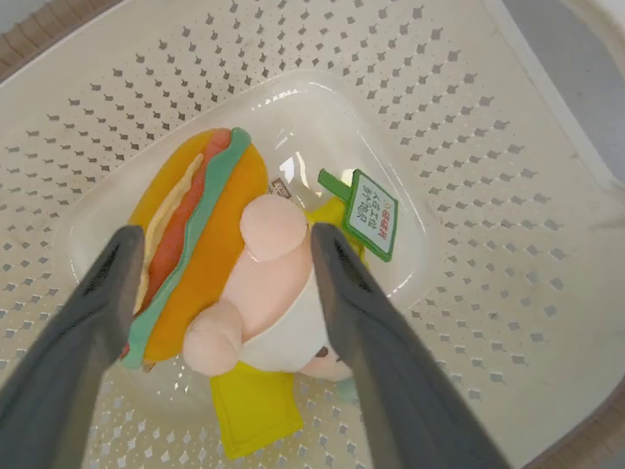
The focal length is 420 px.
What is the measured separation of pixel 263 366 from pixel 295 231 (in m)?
0.078

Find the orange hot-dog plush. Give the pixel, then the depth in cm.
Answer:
[199,257], 21.1 cm

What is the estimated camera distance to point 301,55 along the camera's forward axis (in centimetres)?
25.7

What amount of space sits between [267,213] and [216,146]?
0.047 meters

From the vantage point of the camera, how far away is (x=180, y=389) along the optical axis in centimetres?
29.2

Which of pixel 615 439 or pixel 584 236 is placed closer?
pixel 615 439

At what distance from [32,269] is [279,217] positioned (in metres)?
0.167

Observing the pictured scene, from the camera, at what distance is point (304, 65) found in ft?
0.889

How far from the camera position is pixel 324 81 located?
0.944 feet

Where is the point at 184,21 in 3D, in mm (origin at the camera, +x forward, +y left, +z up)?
(175, 57, 96)

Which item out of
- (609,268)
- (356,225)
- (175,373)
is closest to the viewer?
(609,268)

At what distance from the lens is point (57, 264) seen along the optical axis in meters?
0.267

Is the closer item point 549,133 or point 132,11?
point 132,11

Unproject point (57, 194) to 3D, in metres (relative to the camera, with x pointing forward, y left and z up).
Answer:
(0.247, 0.166, 0.026)

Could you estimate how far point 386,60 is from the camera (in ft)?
0.776

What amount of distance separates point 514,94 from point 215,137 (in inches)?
5.62

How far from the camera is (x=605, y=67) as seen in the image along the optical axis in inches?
12.92

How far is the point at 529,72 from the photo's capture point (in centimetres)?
17.9
